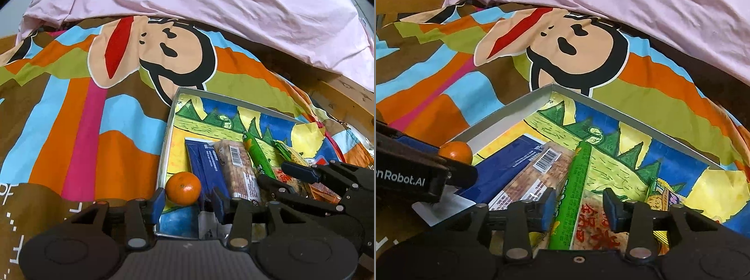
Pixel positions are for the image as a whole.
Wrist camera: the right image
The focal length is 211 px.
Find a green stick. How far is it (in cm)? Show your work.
Location: (574, 196)
Opposite edges: (560, 193), (581, 199)
Size in pixels = √((581 − 560)² + (199 − 193)²) = 22 px
Actual size ≈ 1.7 cm
Distance from the camera = focal length × actual size / size in pixels = 211 × 1.7 / 22 = 16.3 cm
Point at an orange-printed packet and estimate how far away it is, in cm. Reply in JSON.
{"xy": [599, 226], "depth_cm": 16.4}
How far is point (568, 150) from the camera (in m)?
0.22
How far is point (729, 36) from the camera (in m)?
0.35
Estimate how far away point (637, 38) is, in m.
0.44
